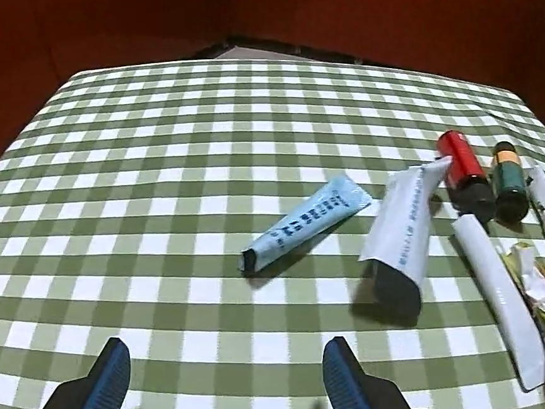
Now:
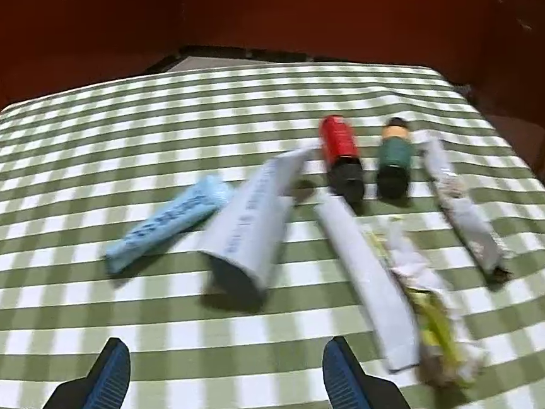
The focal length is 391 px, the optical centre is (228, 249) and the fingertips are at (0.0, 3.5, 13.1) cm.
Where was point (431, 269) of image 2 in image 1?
out of view
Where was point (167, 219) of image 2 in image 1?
[312, 218]
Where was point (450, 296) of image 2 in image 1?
out of view
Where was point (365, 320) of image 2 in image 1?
[503, 341]
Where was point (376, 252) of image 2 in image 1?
[511, 275]
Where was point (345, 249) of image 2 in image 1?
[483, 269]
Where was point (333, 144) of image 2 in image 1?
[460, 162]
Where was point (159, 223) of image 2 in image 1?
[304, 222]
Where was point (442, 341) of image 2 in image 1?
out of view
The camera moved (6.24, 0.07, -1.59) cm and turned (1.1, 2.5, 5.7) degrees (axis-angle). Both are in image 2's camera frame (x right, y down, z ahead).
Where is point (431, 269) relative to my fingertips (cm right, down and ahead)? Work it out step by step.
In image 1: out of view, so can't triangulate
Depth ≈ 15.9 cm
Right of the camera ≈ 9.2 cm
Down from the camera ≈ 0.9 cm
Offset = (right, down, depth) - fingertips = (9.2, 0.9, 15.9) - (0.0, 3.5, 13.1) = (9.2, -2.6, 2.8) cm
Would closing now pinch that exact spot? no
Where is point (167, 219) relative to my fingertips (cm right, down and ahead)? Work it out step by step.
In image 1: (312, 218)
Lens distortion: small
Without the rotation = (312, 218) rotated by (-1.1, -2.5, -5.7) degrees = (291, 218)
Parallax in x = 291 - 167 = 124 px
Pixels from centre = 291 - 228 = 63 px
Depth = (focal length · move right - pixels from centre · move ahead) / parallax = (391 · 6.24 - 63 · (-1.59)) / 124 = (2439.84 - (-100.17)) / 124 = 2540.01 / 124 = 20.5 cm
Right of the camera = (x - centre x) · depth / focal length = (167 - 228) · 20.5 / 391 = -3.2 cm
Down from the camera = (y - centre y) · depth / focal length = (219 - 249) · 20.5 / 391 = -1.6 cm
Offset = (right, down, depth) - fingertips = (-3.2, -1.6, 20.5) - (0.0, 3.5, 13.1) = (-3.2, -5.1, 7.4) cm
Would closing now pinch that exact spot? no
